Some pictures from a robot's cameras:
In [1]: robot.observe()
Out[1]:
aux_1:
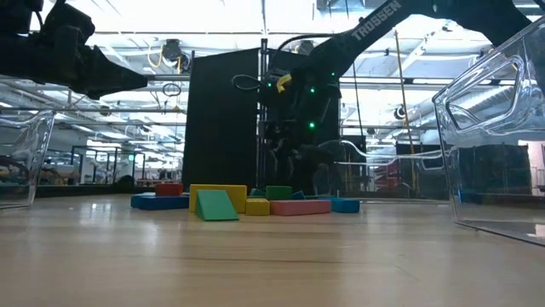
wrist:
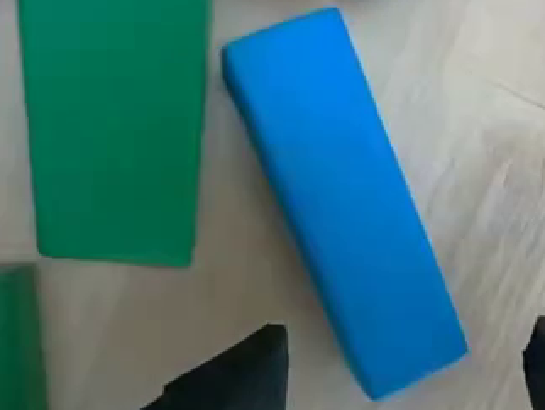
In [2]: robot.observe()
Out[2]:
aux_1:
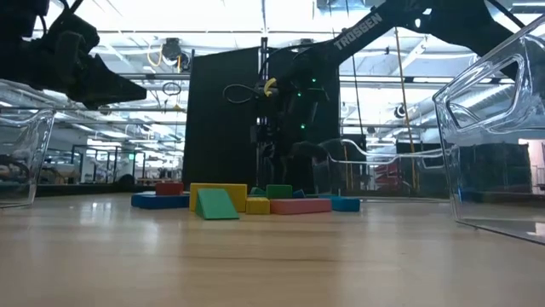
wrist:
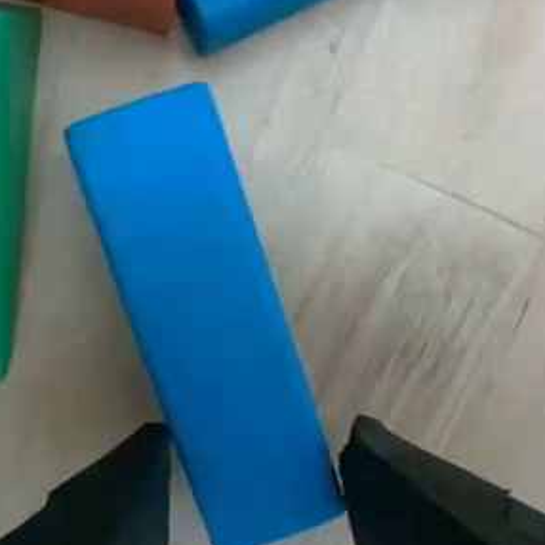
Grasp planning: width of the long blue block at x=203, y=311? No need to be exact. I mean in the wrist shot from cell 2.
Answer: 23mm
